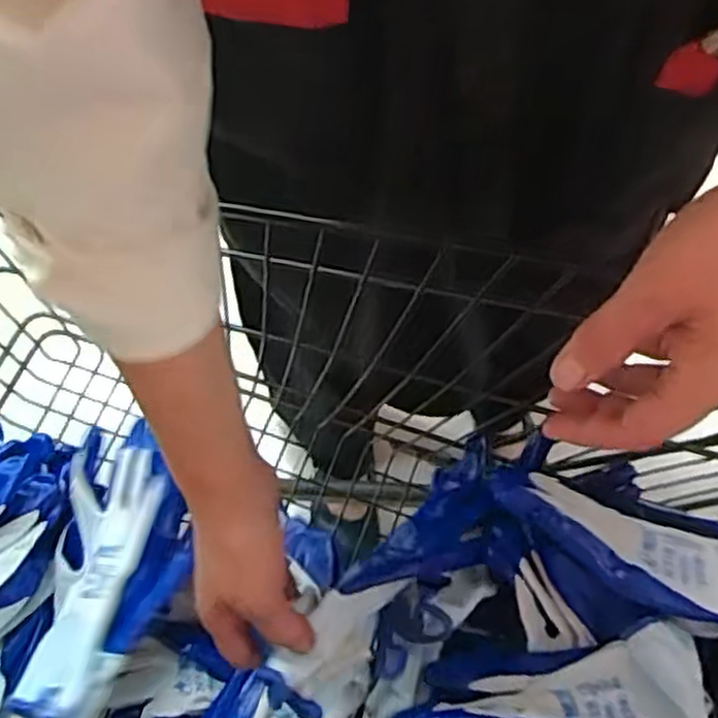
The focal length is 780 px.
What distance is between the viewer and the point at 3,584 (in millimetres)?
552

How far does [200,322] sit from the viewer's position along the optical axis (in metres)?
0.361

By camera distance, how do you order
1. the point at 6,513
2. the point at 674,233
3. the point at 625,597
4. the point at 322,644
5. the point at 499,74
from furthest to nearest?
the point at 6,513
the point at 625,597
the point at 322,644
the point at 499,74
the point at 674,233

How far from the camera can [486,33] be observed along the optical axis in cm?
36.1

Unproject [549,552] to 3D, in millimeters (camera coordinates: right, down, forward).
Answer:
(125, 127, 519)

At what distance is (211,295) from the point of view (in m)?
0.368

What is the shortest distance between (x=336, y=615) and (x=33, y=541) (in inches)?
9.85

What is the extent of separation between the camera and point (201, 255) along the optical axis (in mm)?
353

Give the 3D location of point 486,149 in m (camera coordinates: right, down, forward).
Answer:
(0.071, -0.117, 0.438)

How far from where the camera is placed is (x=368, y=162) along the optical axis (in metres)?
0.446

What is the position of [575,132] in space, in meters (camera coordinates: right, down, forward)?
(0.118, -0.124, 0.432)

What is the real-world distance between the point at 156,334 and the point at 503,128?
0.218m

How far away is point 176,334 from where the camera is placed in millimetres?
353

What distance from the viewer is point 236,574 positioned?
400 mm

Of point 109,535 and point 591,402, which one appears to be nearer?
point 591,402

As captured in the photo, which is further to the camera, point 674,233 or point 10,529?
point 10,529

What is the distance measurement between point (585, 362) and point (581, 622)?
257mm

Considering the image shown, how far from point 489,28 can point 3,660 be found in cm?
54.6

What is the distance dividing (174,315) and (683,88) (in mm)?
282

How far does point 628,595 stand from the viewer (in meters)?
0.496

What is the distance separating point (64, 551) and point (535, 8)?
1.632 ft

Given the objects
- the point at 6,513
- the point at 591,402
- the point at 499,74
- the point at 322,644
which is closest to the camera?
the point at 591,402

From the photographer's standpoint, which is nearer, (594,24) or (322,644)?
(594,24)
